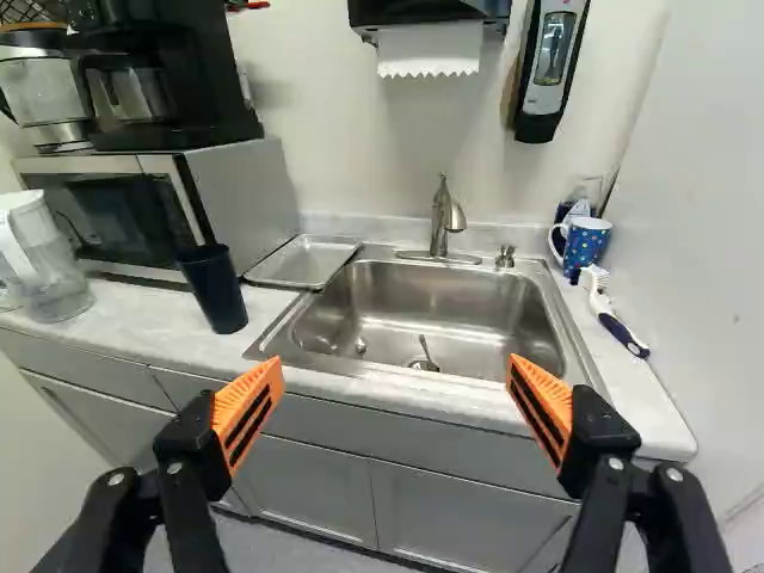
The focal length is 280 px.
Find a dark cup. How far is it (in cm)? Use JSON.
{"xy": [205, 265], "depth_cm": 49.5}
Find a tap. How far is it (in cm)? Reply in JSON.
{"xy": [449, 220], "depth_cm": 60.3}
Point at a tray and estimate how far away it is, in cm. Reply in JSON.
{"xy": [308, 259], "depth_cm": 86.8}
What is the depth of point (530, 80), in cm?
61.2
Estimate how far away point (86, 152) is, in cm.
58.8
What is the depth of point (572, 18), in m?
0.543
